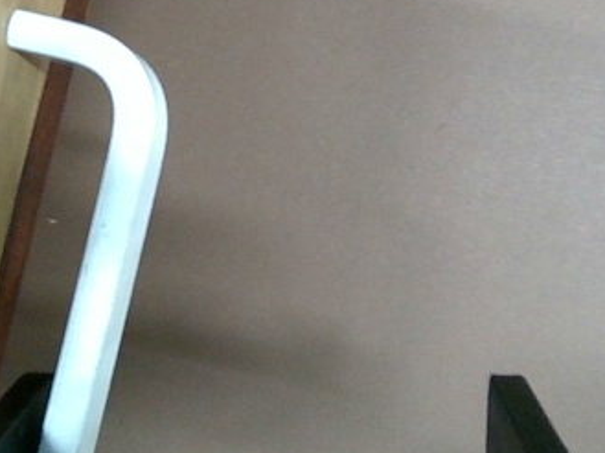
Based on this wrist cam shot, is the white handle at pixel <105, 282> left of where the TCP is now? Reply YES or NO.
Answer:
YES
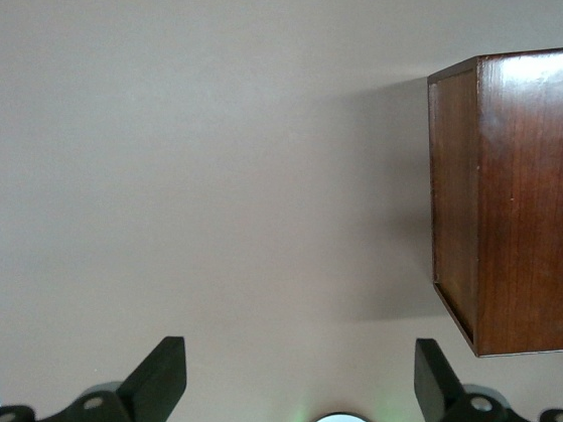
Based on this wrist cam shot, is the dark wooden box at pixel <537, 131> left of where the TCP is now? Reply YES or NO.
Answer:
NO
